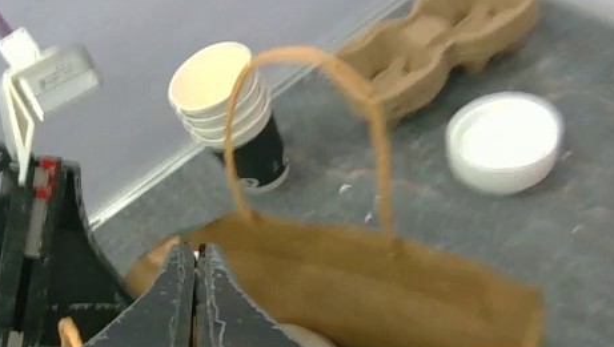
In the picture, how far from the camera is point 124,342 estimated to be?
7.9cm

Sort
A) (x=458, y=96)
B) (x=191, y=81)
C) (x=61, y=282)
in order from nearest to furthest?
(x=61, y=282)
(x=191, y=81)
(x=458, y=96)

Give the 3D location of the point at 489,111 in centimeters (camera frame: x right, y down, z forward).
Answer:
(16.5, -5.8, 57.7)

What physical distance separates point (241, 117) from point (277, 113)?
0.176 metres

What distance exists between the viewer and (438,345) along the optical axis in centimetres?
31.8

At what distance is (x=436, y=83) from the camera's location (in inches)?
24.16

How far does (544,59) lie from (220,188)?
37.5 centimetres

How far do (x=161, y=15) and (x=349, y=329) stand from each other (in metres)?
0.492

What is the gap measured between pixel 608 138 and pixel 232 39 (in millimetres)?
441

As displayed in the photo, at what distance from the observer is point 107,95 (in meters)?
0.710

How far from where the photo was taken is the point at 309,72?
76.3cm

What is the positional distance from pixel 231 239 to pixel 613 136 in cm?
40.6

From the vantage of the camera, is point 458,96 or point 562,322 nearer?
point 562,322

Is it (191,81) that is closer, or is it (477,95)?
(191,81)

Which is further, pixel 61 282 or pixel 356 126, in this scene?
pixel 356 126

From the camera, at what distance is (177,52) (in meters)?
0.734

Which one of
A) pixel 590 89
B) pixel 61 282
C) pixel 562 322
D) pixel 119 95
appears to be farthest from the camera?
pixel 119 95

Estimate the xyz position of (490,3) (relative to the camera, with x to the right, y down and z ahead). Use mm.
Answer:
(190, -181, 663)

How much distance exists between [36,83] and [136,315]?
0.210 metres

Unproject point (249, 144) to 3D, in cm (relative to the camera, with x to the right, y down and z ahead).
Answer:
(-6.1, -3.0, 59.3)

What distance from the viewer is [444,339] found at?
1.025 feet

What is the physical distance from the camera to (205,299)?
10.1 cm

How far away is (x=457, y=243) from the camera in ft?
1.823
